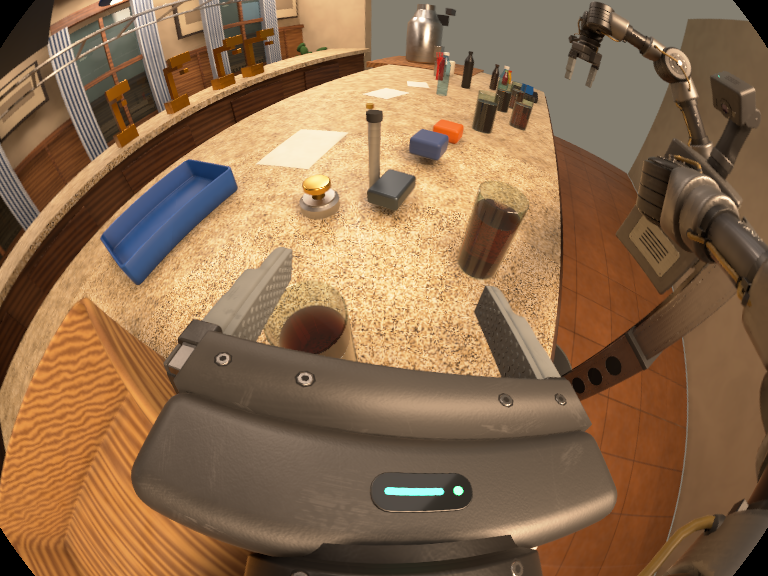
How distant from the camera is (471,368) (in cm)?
42.4

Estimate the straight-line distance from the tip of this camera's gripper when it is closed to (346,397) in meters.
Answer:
0.101

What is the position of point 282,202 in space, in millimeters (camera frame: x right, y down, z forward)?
(-269, -227, 665)

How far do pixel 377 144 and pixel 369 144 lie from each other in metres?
0.018

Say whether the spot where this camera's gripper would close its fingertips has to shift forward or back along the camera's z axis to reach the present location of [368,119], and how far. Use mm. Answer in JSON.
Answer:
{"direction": "forward", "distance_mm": 341}

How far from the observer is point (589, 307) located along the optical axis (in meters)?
1.607

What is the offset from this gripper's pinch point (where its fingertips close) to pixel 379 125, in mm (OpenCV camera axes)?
(-13, -343, 358)

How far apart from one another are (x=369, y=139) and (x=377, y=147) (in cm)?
2.6

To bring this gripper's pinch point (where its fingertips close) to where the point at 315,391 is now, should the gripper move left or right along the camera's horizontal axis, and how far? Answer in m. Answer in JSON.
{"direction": "left", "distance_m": 0.018}

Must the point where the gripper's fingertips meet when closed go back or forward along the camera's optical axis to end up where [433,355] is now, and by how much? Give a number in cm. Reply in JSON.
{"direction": "forward", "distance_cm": 28.5}

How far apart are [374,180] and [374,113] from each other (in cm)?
17.3

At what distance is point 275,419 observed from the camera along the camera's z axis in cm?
4.8

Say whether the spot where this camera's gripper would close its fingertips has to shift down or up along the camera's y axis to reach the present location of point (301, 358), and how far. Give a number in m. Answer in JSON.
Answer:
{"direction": "down", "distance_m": 0.020}

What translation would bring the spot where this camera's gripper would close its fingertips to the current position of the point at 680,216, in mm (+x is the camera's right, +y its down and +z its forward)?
(373, -87, 35)

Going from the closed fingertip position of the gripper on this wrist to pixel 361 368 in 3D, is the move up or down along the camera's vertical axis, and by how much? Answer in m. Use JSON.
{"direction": "down", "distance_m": 0.023}

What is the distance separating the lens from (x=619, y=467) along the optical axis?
947mm

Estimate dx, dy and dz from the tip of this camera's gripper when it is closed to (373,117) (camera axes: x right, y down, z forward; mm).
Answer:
(-25, -348, 334)

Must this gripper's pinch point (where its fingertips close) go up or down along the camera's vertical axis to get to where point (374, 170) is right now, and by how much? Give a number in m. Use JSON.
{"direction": "up", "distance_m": 0.273}

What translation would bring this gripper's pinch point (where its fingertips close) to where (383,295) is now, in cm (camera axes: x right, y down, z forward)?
(-0.4, 1.7, 35.2)

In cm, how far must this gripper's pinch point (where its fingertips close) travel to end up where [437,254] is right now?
43.3
